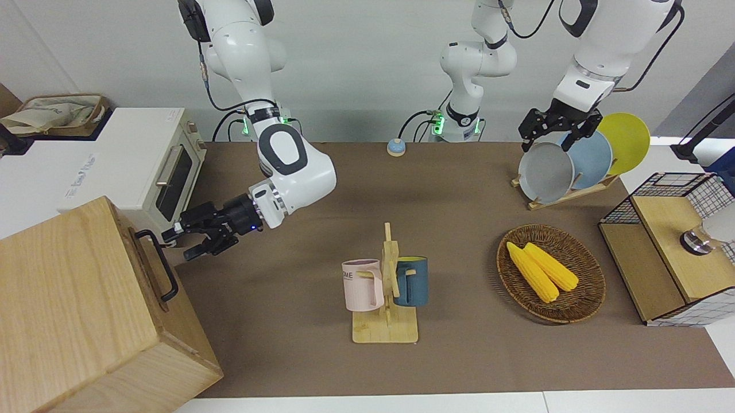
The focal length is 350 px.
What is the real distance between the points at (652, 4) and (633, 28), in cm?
3.4
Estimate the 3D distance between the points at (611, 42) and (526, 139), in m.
0.239
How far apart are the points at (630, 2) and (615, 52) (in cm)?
7.1
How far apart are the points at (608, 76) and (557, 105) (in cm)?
10.0
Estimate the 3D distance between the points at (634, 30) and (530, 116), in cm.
21.7
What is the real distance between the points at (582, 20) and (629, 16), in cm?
7.9
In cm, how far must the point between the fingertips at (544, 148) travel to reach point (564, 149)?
4.3
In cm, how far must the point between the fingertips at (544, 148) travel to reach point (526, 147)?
5.1
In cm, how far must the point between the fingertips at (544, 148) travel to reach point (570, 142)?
5.2
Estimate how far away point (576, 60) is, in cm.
60.7
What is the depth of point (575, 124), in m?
0.704
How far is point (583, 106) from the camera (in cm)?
59.3
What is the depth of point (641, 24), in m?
0.516
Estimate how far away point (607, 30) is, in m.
0.542
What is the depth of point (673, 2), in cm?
57.3
